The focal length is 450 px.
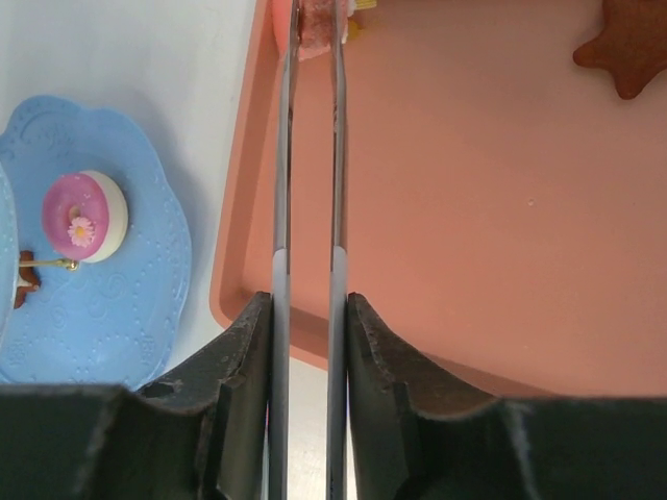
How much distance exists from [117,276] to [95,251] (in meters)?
0.032

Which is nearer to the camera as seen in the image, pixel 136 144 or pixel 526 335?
pixel 526 335

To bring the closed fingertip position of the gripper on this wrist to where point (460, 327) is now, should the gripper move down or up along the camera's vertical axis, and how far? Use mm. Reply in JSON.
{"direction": "down", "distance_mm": 25}

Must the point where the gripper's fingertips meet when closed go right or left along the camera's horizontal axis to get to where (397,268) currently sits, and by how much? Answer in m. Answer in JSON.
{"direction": "right", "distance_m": 0.044}

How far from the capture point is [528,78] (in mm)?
232

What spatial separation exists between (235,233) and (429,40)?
0.158 meters

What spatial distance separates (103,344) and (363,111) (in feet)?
0.886

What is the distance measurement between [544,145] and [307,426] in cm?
22.2

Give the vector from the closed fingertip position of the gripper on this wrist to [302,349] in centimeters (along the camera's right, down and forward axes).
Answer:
(-1.0, 4.0, 10.8)

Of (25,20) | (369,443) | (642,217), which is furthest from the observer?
(25,20)

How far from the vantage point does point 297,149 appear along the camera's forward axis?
0.277 metres

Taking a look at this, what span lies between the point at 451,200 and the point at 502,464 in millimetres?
222

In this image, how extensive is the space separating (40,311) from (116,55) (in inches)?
8.82

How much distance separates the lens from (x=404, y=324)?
0.847 ft

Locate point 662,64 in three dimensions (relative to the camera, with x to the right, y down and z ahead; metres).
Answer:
(0.148, -0.084, 0.206)

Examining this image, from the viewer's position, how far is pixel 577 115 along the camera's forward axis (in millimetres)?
225

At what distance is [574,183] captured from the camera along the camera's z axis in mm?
227

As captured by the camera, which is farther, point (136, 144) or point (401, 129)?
point (136, 144)

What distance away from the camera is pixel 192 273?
1.062 ft

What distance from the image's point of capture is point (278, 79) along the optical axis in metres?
0.278

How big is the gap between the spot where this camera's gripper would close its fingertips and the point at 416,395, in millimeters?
82

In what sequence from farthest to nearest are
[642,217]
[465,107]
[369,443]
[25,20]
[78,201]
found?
[25,20]
[78,201]
[465,107]
[642,217]
[369,443]

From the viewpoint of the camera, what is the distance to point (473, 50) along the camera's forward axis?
0.791 ft

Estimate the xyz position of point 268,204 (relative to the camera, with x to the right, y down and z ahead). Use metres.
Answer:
(-0.042, -0.029, 0.284)

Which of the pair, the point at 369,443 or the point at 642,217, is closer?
the point at 369,443

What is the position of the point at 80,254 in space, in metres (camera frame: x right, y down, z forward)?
(-0.186, 0.003, 0.322)

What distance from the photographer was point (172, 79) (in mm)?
325
